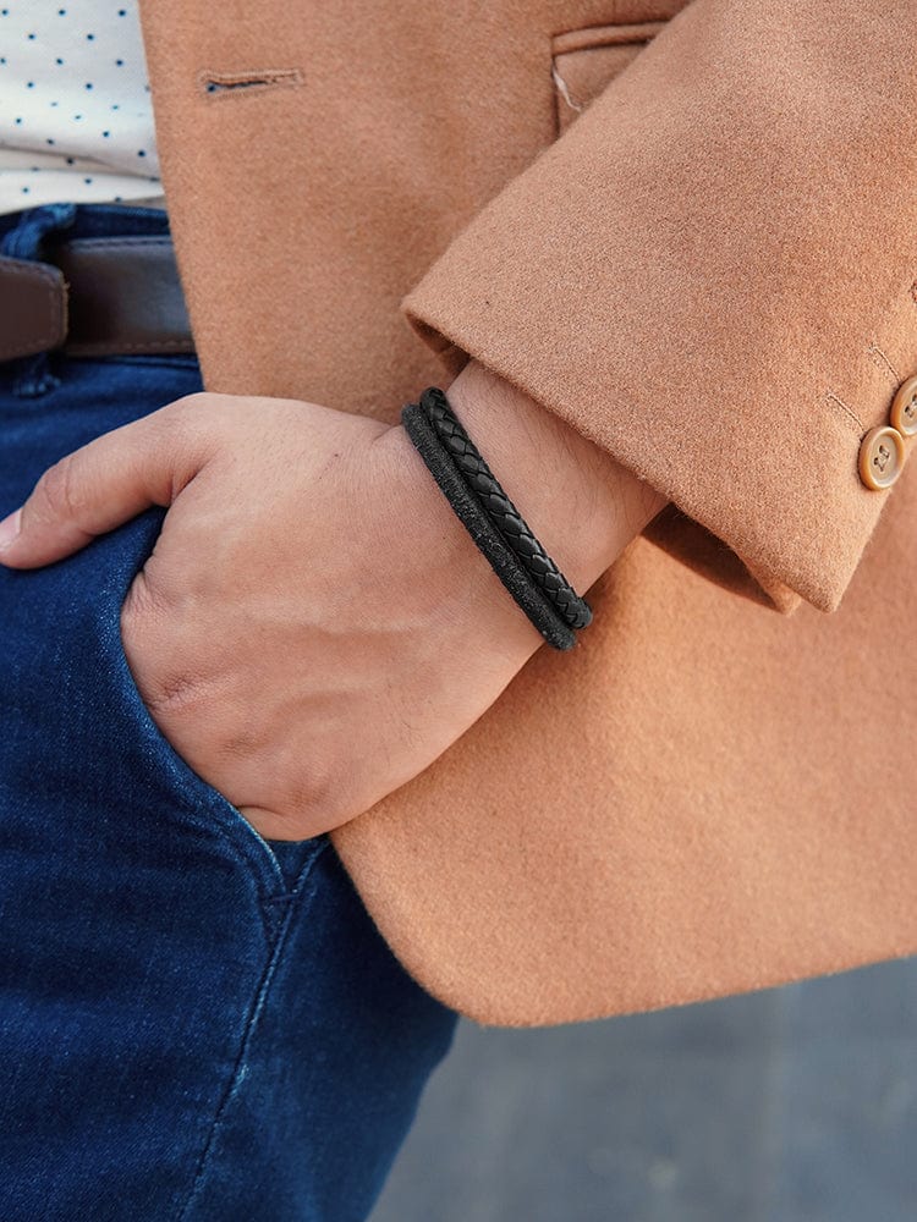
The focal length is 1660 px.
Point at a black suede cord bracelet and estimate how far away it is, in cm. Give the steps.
Position in the image: (484, 528)
Edge pixels: (404, 406), (565, 648)
Apparent size = √((565 - 404)² + (648 - 406)²) = 291 px
True size ≈ 6.5 cm
Depth = focal length · true size / apparent size = 1660 · 6.5 / 291 = 37.1 cm
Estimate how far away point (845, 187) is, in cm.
35.6
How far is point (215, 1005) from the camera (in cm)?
39.1
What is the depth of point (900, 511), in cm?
41.6
